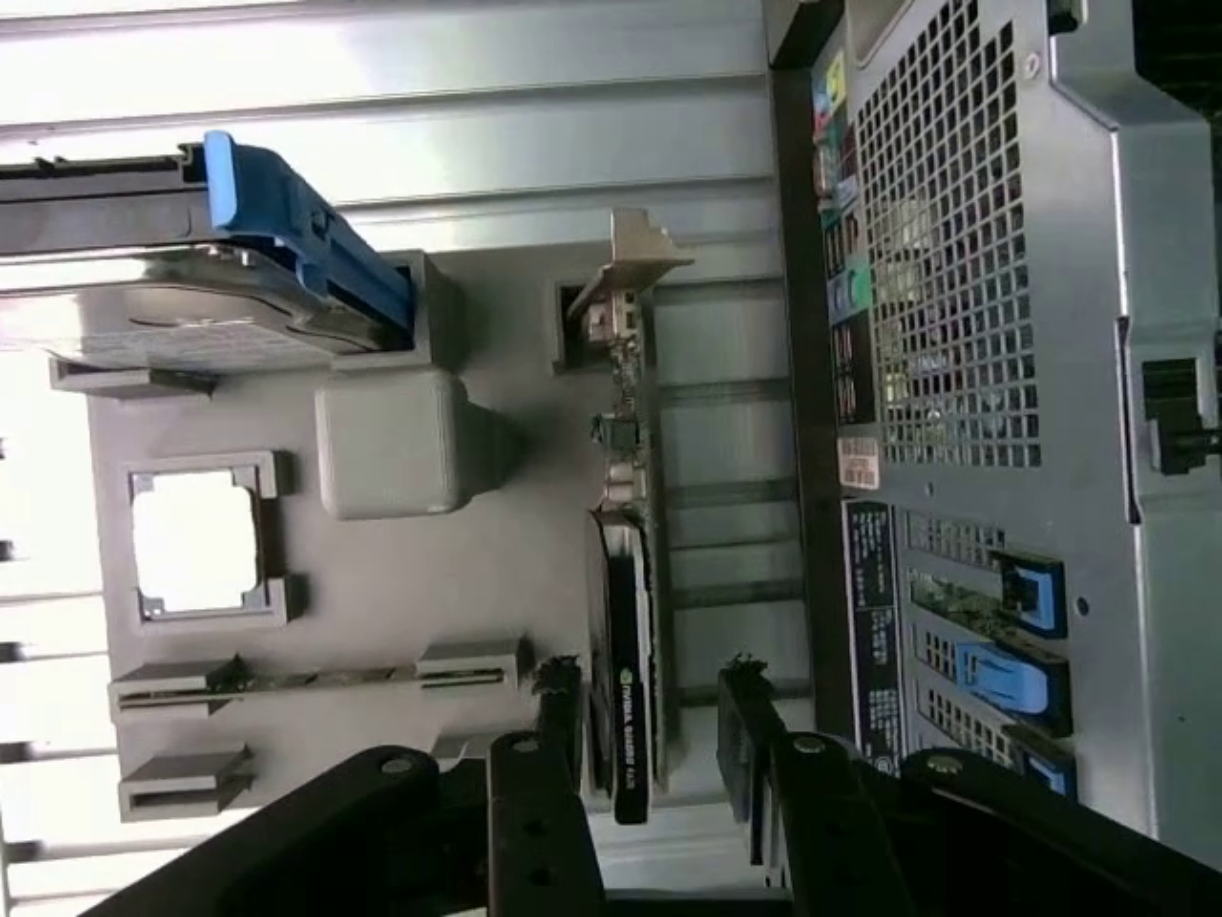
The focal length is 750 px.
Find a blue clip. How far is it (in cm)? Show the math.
Pixel: (990, 673)
Edge pixels: (957, 657), (1049, 703)
Apparent size = √((1049 - 957)² + (703 - 657)²) = 103 px
Real size ≈ 2.3 cm
Distance = focal length · real size / apparent size = 750 · 2.3 / 103 = 16.7 cm
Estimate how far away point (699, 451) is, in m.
0.30
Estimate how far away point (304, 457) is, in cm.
28.7
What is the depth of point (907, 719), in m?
0.28
